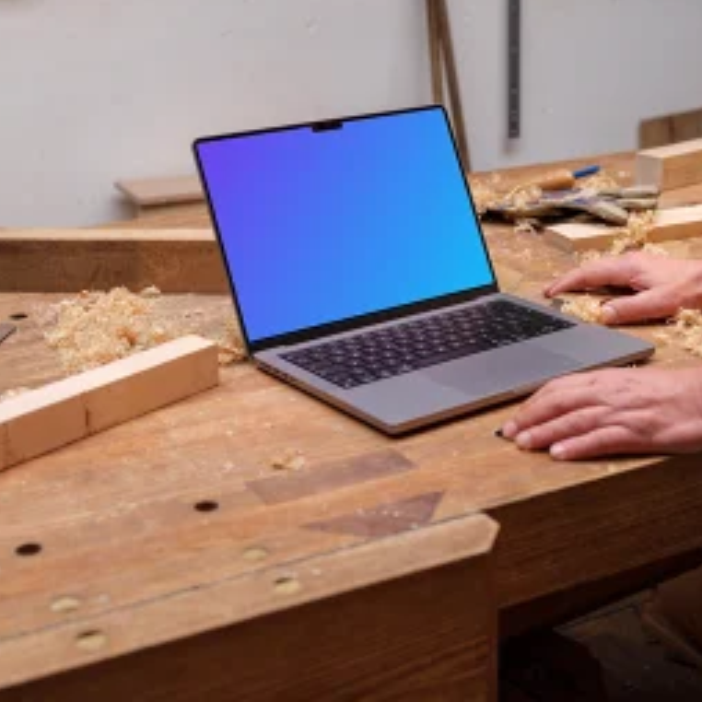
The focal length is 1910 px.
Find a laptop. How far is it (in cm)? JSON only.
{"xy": [382, 272], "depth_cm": 186.1}
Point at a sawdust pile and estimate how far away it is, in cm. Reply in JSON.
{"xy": [131, 327], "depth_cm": 187.2}
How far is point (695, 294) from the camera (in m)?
1.91
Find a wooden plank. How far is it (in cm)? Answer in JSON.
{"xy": [62, 261], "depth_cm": 205.2}
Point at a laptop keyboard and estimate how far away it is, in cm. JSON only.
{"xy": [424, 344], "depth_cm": 179.8}
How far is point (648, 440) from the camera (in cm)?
161.2
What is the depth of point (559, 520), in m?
1.57
